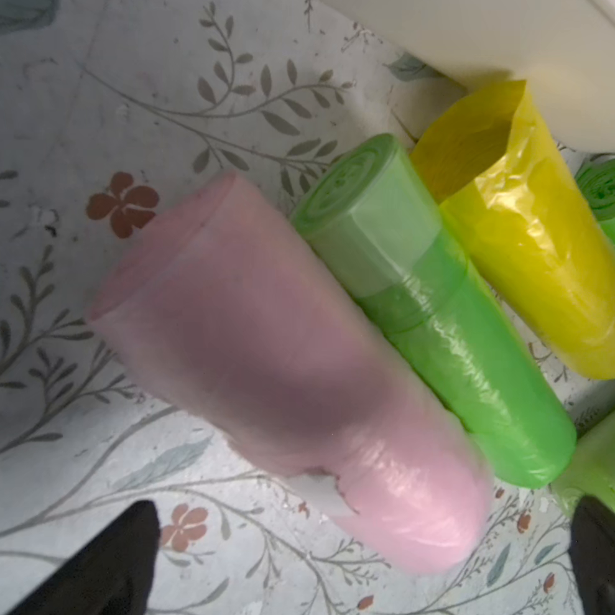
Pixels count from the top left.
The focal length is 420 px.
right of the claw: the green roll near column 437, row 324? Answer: yes
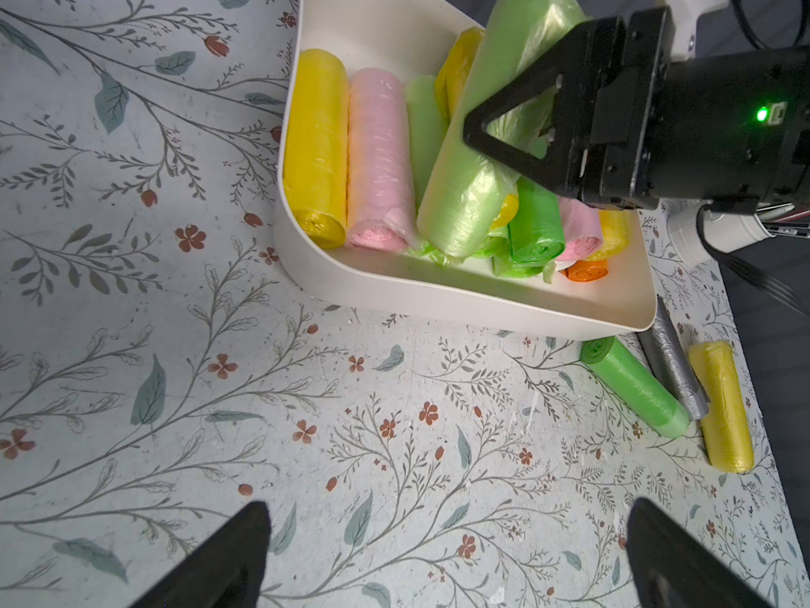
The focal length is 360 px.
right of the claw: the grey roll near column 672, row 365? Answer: yes
